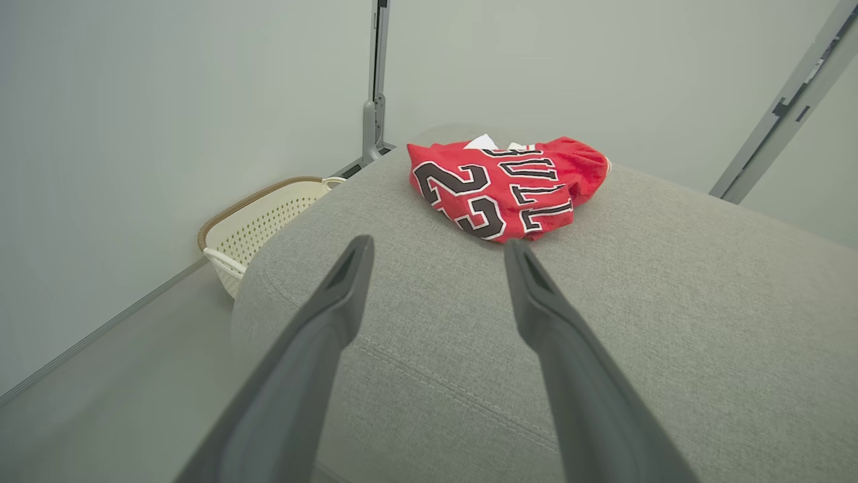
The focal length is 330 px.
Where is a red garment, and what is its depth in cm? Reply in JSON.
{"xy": [507, 192], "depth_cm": 30.9}
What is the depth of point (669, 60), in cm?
71.5
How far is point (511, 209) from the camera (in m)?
0.303
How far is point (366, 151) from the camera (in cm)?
101.6
